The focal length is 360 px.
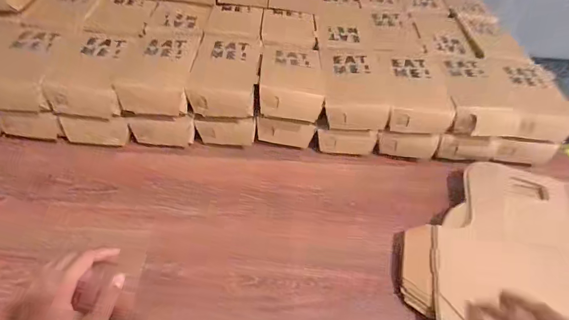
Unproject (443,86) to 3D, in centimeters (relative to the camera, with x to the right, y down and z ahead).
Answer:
(23.4, -10.8, 52.9)

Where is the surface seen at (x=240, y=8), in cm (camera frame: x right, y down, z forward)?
(-7.8, -27.1, 64.3)

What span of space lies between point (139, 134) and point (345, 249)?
32.9cm

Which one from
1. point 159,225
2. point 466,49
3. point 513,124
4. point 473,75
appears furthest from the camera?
point 466,49

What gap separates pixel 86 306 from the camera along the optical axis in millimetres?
351

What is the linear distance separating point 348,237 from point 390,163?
0.496 ft

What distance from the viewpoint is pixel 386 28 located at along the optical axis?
64.5 centimetres

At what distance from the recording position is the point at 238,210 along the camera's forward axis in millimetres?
492

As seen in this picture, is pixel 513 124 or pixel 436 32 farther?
pixel 436 32

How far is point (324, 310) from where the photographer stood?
16.10 inches

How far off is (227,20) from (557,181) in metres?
0.577

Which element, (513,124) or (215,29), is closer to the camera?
(513,124)

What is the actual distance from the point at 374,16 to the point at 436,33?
11.8 cm

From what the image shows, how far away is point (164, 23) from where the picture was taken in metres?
0.579

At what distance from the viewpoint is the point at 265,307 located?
406 mm

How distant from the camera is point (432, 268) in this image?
415 mm

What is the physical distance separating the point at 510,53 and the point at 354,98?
33.4 centimetres

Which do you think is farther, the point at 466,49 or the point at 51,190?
the point at 466,49

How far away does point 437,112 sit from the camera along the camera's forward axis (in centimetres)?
50.9

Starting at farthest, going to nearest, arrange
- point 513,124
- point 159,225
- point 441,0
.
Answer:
point 441,0, point 513,124, point 159,225

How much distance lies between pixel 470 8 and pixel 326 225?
0.564 metres

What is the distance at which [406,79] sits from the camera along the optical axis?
53.5 cm

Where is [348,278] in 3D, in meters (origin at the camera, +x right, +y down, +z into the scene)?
(0.077, 0.142, 0.432)
